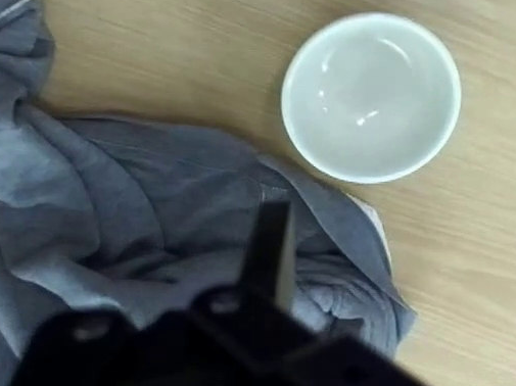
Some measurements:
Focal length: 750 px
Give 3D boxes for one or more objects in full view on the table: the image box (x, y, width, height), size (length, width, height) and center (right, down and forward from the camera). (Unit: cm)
white bowl: [281, 13, 180, 171], [12.6, 12.0, 5.9], [8.3, -7.6, 56.0] cm

